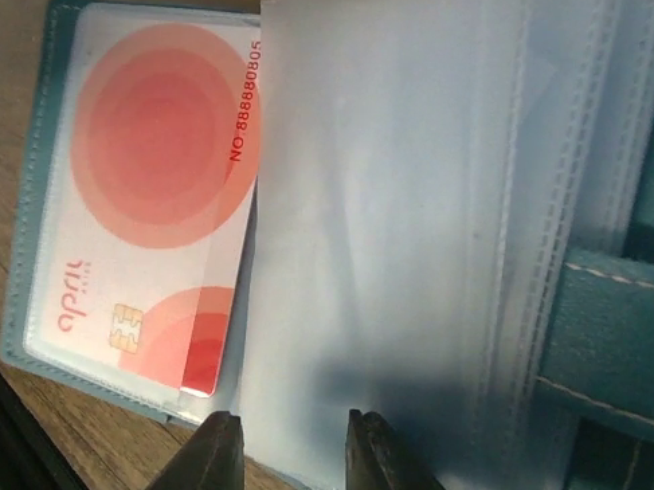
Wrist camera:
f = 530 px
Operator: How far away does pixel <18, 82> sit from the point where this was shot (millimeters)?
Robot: About 245 millimeters from the camera.
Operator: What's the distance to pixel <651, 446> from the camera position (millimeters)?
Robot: Somewhere near 74 millimeters.
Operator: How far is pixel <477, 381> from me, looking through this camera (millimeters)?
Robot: Depth: 76 millimeters.
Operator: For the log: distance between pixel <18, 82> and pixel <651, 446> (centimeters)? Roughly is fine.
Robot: Best guess: 28 centimeters.
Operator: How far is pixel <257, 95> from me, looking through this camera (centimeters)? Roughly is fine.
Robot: It's 12 centimeters away.
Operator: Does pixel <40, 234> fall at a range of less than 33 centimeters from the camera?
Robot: Yes.
